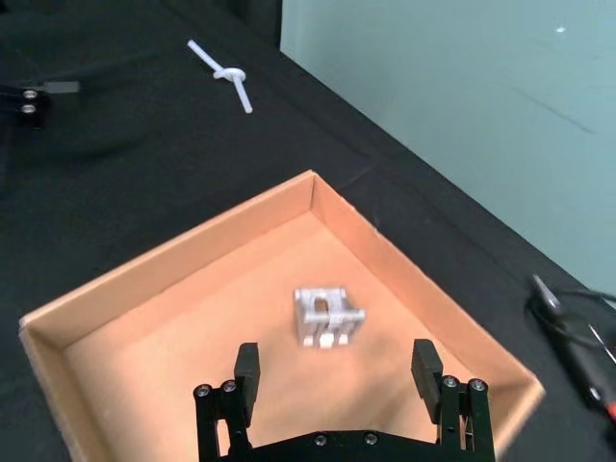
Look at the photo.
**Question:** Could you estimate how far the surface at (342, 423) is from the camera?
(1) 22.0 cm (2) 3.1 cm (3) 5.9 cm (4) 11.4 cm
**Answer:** 1

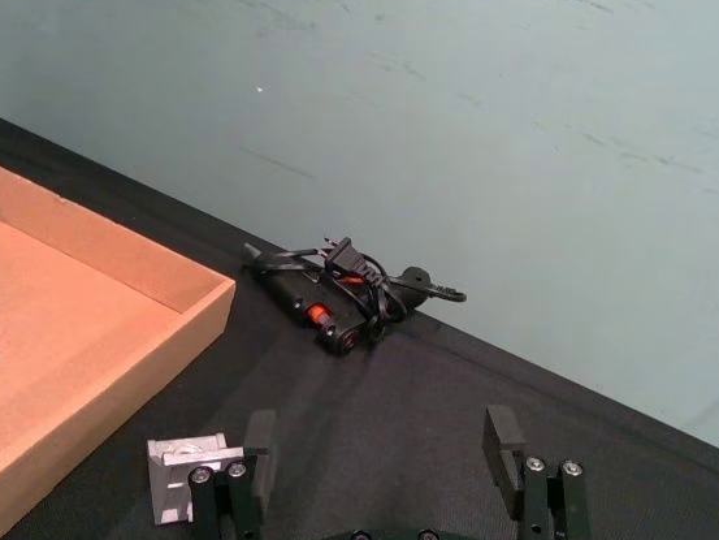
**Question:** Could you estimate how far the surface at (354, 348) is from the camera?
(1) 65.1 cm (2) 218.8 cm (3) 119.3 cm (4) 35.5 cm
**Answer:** 4

